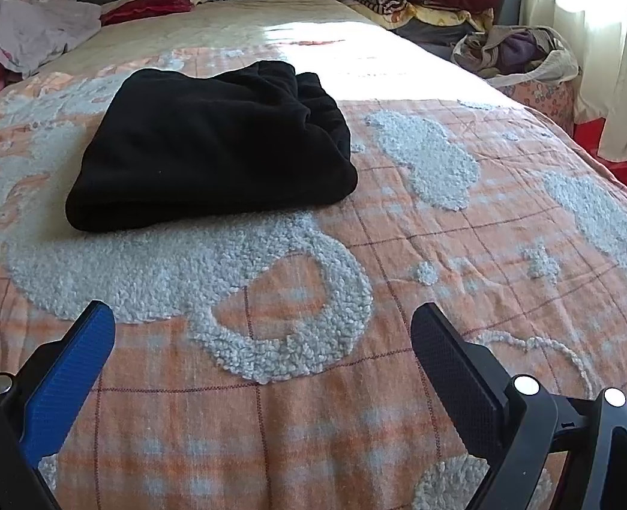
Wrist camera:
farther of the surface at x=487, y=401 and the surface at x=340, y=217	The surface at x=340, y=217
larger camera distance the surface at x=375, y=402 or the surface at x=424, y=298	The surface at x=424, y=298
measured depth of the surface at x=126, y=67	55.6 cm
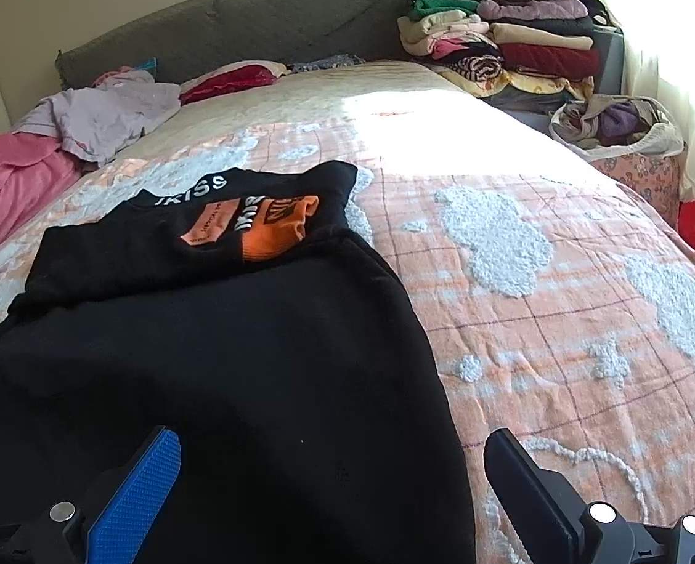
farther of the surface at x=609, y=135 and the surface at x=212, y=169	The surface at x=609, y=135
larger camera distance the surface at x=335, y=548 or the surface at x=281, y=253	The surface at x=281, y=253
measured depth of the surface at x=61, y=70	159.5 cm
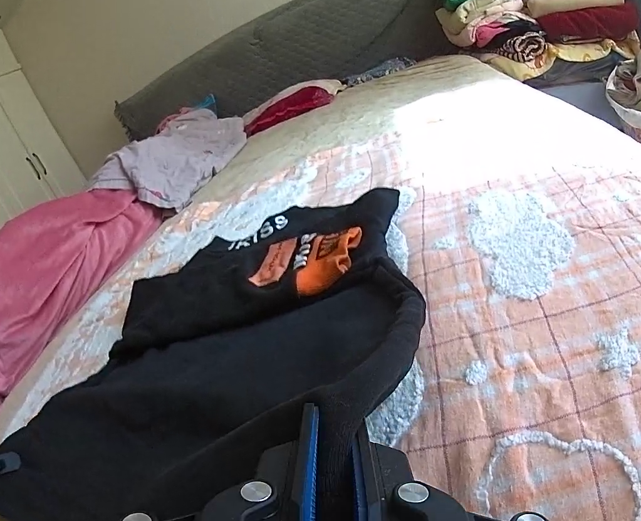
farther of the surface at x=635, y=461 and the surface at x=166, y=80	The surface at x=166, y=80
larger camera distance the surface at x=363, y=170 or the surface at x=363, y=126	The surface at x=363, y=126
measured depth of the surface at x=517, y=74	127.8 cm
